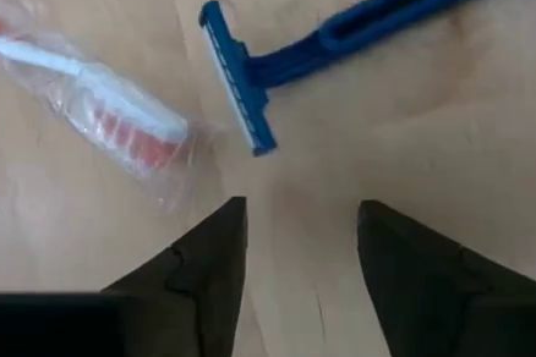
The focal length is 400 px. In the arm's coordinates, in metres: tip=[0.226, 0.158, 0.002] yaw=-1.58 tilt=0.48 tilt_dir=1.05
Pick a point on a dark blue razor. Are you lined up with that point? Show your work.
Dark blue razor: at (273, 58)
Where the gripper would land: (307, 207)
Offset right in the image ≈ -0.009 m
Offset up in the image ≈ 0.042 m
Image right, in the arm's axes = (cos(yaw), sin(yaw)) = (cos(-1.58), sin(-1.58)) = (-0.009, -1.000)
Image up, in the arm's axes = (-sin(yaw), cos(yaw)) = (1.000, -0.009)
Move = offset right × image right + offset up × image up = -0.009 × (-0.009, -1.000) + 0.042 × (1.000, -0.009) = (0.042, 0.009) m
Goal = tip + move = (0.226, 0.158) + (0.042, 0.009) = (0.268, 0.167) m
Length of the move = √(0.042² + 0.009²) = 0.043 m
Lined up (within 0.02 m)? 0.043 ≥ 0.02, so no
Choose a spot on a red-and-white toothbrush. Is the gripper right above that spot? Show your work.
Red-and-white toothbrush: at (53, 62)
Where the gripper would land: (307, 207)
Offset right in the image ≈ -0.094 m
Offset up in the image ≈ 0.043 m
Image right, in the arm's axes = (cos(yaw), sin(yaw)) = (cos(-1.58), sin(-1.58)) = (-0.009, -1.000)
Image up, in the arm's axes = (-sin(yaw), cos(yaw)) = (1.000, -0.009)
Move = offset right × image right + offset up × image up = -0.094 × (-0.009, -1.000) + 0.043 × (1.000, -0.009) = (0.044, 0.094) m
Goal = tip + move = (0.226, 0.158) + (0.044, 0.094) = (0.270, 0.252) m
Length of the move = √(0.044² + 0.094²) = 0.104 m
Lined up (within 0.02 m)? 0.104 ≥ 0.02, so no
